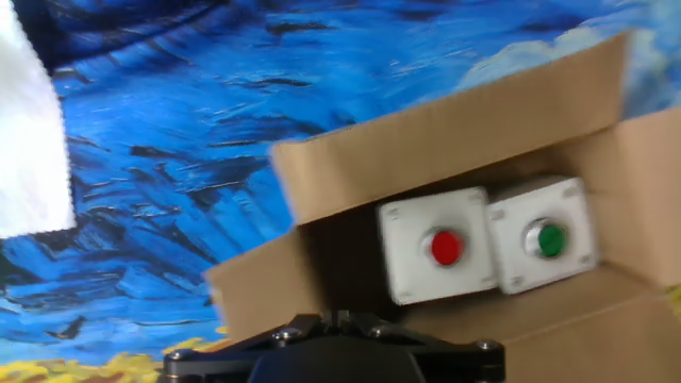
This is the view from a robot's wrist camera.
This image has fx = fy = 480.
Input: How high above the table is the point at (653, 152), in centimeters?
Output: 14.2
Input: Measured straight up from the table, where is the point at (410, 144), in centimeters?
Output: 16.1
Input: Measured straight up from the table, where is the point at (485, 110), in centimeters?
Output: 16.3
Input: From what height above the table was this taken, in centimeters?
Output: 43.2
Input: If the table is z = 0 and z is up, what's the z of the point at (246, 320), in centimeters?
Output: 16.1
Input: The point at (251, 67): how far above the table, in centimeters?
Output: 0.0
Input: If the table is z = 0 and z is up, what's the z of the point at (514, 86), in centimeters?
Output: 16.8
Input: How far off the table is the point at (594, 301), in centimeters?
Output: 12.3
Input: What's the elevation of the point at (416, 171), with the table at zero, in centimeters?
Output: 14.9
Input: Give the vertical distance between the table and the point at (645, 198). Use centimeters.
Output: 13.8
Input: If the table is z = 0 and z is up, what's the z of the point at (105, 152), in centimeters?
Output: 0.0
